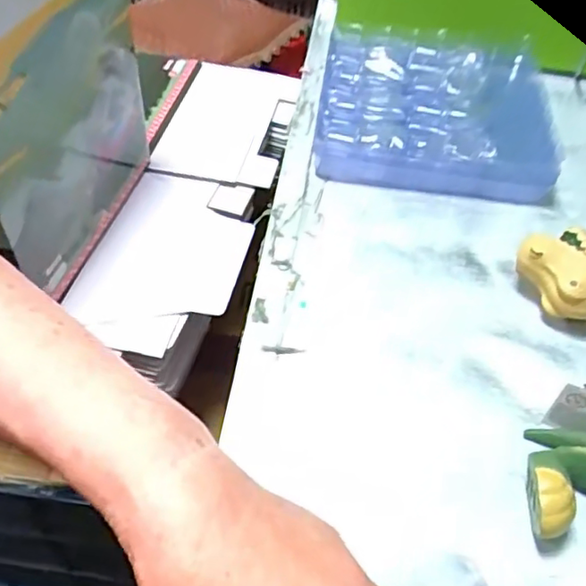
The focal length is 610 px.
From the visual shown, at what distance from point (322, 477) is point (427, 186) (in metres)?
0.279

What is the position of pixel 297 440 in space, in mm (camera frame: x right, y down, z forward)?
(3, 95, 392)

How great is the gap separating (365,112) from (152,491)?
445 millimetres

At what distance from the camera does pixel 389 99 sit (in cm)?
58.5

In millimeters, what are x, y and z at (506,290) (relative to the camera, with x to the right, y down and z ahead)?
(165, -2, 471)

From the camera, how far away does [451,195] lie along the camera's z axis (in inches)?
20.88

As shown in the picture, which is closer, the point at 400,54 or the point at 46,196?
the point at 46,196

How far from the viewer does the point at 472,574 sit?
32.7cm

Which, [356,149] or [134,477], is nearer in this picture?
[134,477]

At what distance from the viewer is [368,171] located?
536 mm

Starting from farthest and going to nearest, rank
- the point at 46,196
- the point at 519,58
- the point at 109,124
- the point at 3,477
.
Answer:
1. the point at 519,58
2. the point at 3,477
3. the point at 109,124
4. the point at 46,196

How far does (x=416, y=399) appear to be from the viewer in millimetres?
406

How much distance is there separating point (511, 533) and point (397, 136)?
348mm

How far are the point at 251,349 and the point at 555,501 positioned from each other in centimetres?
20.9

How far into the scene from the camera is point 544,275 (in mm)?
442

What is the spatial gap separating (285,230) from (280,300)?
7.7cm

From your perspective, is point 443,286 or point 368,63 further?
point 368,63

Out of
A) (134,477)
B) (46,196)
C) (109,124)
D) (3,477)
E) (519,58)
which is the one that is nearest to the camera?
(134,477)

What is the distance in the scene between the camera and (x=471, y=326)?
44.6cm

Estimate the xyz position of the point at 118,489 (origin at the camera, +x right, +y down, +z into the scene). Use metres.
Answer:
(-0.062, 0.070, 0.217)

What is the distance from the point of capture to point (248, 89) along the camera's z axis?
0.779 m

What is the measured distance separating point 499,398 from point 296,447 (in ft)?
0.463

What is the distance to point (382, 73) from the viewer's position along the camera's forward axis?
0.598m
